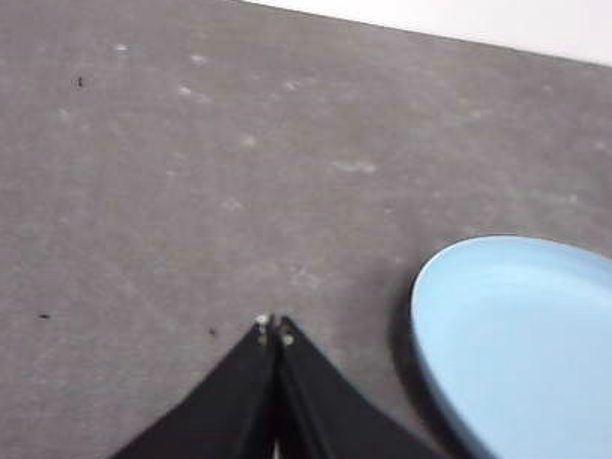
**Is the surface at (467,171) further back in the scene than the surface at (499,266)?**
yep

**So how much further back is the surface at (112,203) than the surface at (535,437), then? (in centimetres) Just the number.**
6.6

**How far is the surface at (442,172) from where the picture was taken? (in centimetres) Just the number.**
52.5

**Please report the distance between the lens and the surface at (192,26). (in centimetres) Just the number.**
65.8

